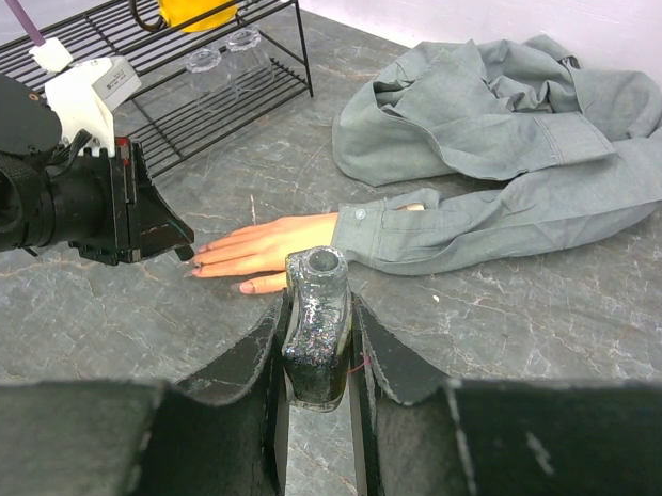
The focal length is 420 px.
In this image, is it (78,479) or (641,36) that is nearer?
(78,479)

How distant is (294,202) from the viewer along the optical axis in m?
0.507

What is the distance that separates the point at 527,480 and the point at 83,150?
35.9 centimetres

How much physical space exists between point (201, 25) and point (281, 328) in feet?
1.526

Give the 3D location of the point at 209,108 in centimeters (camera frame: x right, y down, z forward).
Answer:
(-17.9, -20.6, 61.1)

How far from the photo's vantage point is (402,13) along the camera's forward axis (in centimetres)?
66.2

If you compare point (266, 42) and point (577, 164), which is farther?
point (266, 42)

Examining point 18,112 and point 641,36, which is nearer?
point 18,112

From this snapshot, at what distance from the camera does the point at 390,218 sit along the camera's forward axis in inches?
16.42

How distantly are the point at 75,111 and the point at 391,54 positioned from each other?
50.3 cm

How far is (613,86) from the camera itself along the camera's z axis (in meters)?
0.489

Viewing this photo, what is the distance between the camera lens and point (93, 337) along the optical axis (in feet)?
1.408

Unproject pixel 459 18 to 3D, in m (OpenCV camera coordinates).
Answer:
(0.189, -0.337, 0.607)

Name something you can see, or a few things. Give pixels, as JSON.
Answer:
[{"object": "open bottle", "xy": [316, 342]}]

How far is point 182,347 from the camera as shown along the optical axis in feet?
1.363

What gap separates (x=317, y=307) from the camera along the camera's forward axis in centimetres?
11.2

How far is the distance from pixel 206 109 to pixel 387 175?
0.982 ft

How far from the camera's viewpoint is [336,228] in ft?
1.410
